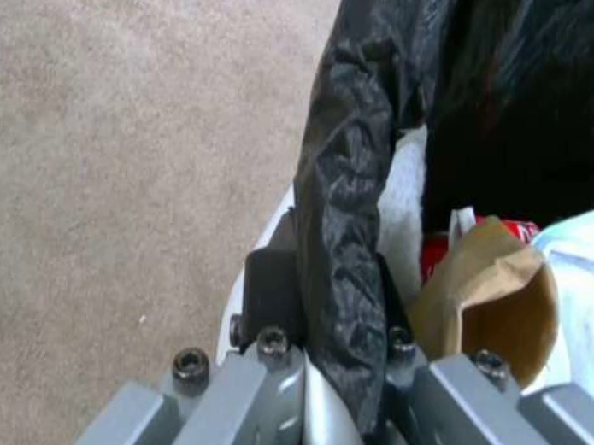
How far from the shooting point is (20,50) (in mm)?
524

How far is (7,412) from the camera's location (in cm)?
36.7

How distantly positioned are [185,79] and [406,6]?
0.56 metres

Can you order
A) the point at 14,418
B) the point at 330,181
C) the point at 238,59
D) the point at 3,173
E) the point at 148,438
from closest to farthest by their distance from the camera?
the point at 148,438, the point at 330,181, the point at 14,418, the point at 3,173, the point at 238,59

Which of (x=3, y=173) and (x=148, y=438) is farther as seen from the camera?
(x=3, y=173)

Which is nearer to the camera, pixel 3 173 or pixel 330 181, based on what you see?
pixel 330 181

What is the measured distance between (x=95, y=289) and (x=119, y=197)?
95 mm

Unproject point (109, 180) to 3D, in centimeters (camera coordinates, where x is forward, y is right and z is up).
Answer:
(50.6, -23.1, 3.9)

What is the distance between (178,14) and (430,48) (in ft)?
2.11

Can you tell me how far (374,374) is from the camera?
0.289 feet

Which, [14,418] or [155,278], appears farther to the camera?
[155,278]

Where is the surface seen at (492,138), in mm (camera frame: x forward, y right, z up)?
(216, 97, 31)

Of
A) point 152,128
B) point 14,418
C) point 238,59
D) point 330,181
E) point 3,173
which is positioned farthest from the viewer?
point 238,59

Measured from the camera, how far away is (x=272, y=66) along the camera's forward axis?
28.99 inches

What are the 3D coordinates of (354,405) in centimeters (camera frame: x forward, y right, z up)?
(8.6, 1.2, -2.8)

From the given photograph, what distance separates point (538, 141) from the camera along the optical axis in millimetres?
218

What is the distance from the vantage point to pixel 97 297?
444mm

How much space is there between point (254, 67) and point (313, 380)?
66.5 centimetres

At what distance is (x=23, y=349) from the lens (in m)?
0.39

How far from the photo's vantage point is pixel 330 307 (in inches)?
3.60

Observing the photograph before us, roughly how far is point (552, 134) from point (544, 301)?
10.2 cm

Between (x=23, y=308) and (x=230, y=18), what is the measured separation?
49.8 cm

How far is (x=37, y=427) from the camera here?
1.222 feet
